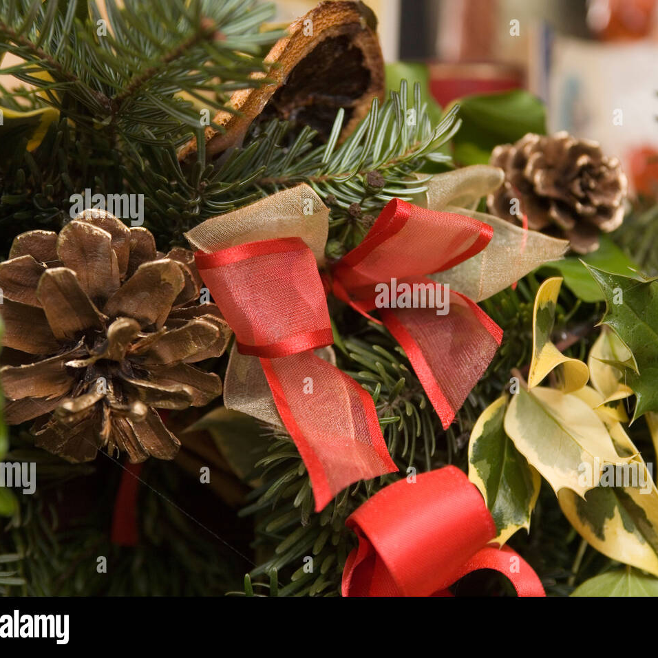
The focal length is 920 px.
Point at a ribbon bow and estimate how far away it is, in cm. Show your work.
Position in the image: (299, 317)
Edge pixels: (226, 374), (564, 241)
Span in pixels = √((564 − 226)² + (374 − 241)²) = 363 px
Actual span ≈ 8.8 cm
Depth = focal length × actual span / span in pixels = 920 × 8.8 / 363 = 22.3 cm
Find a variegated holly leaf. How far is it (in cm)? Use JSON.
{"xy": [624, 511], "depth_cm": 24.3}
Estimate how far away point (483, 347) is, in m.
0.236
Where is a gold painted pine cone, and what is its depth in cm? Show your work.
Position in the image: (102, 338)
Edge pixels: (69, 222), (140, 460)
Span in pixels = √((140 − 69)² + (460 − 222)²) = 248 px
Actual span ≈ 5.6 cm
Depth = focal length × actual span / span in pixels = 920 × 5.6 / 248 = 20.8 cm
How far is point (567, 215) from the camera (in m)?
0.276
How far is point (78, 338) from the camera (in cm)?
21.0
